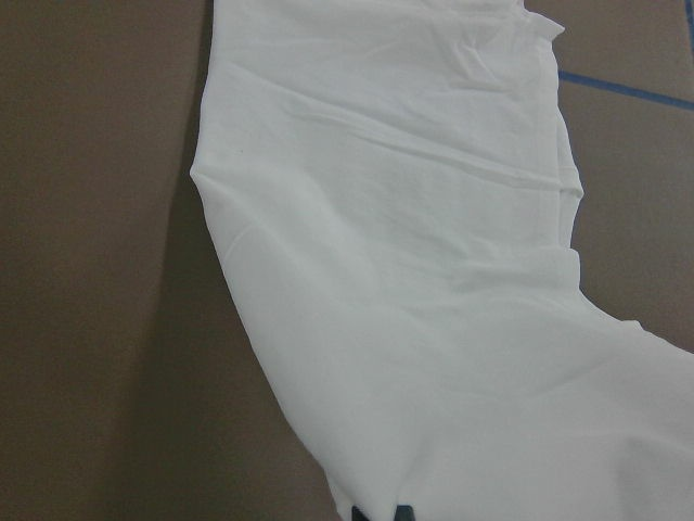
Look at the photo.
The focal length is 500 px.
<question>How far are pixel (x=336, y=26) and pixel (x=660, y=236) from each other? I need it in centimetres.</question>
<answer>about 38.4 centimetres</answer>
<question>what depth is pixel (x=357, y=100) at
I need it in centimetres.</question>
<answer>about 40.6 centimetres</answer>
<question>How much deeper does pixel (x=660, y=236) sit in the image than pixel (x=207, y=79)? I need it in centimetres.</question>
<answer>about 15.2 centimetres</answer>
<question>Checking: how far is pixel (x=336, y=26) from my camera right now? I need it in centimetres.</question>
<answer>about 41.1 centimetres</answer>
<question>Say the depth of pixel (x=188, y=396). I need it in centimetres.</question>
<answer>about 32.9 centimetres</answer>
<question>Compute the depth of pixel (x=331, y=142) in camera coordinates. I need it in centimetres.</question>
<answer>about 39.1 centimetres</answer>
<question>Pixel (x=210, y=170) is how far from the camera? I need it in centimetres.</question>
<answer>about 35.3 centimetres</answer>
<question>Roughly how far is pixel (x=357, y=100) from pixel (x=331, y=142) in the actual scene? I need it in centimetres.</question>
<answer>about 4.5 centimetres</answer>
